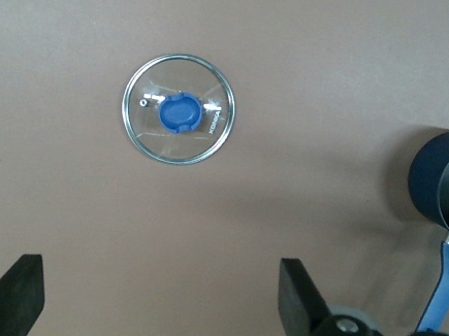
Determine whether the blue knob is within 30 in of the end-effector fingertips. (Y/N) Y
